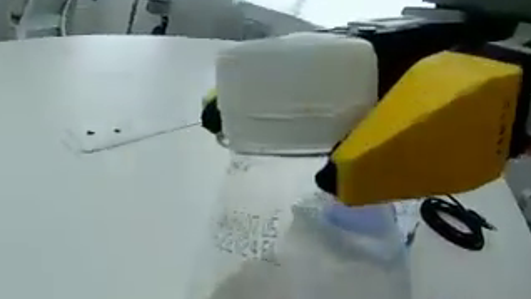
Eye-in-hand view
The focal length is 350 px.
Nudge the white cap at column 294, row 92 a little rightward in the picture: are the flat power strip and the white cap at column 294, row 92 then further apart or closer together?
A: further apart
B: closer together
A
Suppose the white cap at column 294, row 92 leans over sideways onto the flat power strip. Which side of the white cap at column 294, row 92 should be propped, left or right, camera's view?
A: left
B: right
A
